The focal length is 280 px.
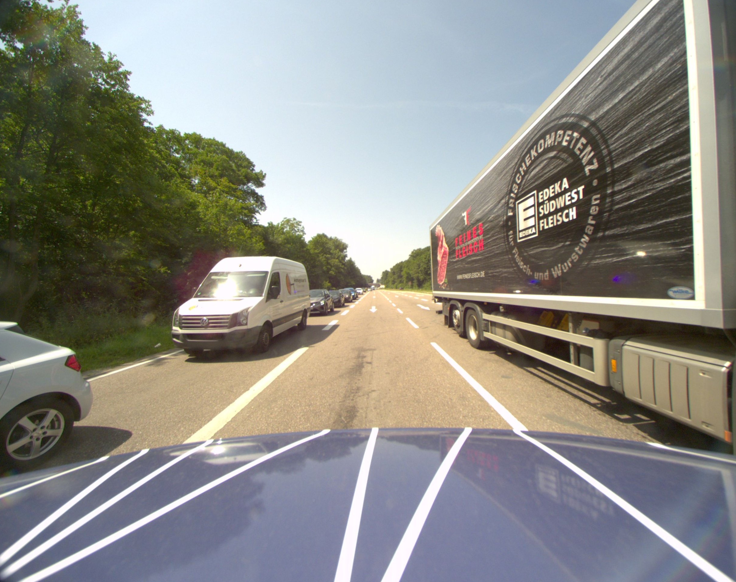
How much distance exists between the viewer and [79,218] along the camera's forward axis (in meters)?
14.9

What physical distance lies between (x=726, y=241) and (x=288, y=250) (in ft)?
137

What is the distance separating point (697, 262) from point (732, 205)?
386mm

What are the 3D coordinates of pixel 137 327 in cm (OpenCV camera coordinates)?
(-782, 122, 962)

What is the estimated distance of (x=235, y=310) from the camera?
6424mm

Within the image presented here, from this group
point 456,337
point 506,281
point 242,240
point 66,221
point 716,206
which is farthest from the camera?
point 242,240

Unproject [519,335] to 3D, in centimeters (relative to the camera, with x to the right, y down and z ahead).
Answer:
(243, 71, 431)

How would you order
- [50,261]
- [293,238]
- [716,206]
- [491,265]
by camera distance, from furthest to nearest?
[293,238], [50,261], [491,265], [716,206]

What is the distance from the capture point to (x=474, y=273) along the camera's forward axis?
5.83 meters

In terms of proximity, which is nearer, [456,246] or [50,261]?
[456,246]

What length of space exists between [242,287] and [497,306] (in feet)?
26.9

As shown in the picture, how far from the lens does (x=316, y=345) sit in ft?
27.0

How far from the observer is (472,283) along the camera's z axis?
6.05 m

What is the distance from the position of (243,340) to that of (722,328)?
674 centimetres

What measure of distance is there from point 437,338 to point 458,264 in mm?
2682

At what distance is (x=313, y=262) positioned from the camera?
2535 inches

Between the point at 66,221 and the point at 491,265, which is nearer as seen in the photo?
the point at 491,265

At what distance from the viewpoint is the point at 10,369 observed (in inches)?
102

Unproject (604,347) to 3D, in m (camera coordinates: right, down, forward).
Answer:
(3.03, 0.72, 3.42)

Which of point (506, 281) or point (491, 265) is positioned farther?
point (491, 265)

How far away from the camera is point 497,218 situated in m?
4.70

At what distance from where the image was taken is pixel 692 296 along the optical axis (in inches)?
76.7

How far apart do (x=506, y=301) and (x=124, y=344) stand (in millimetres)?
10455
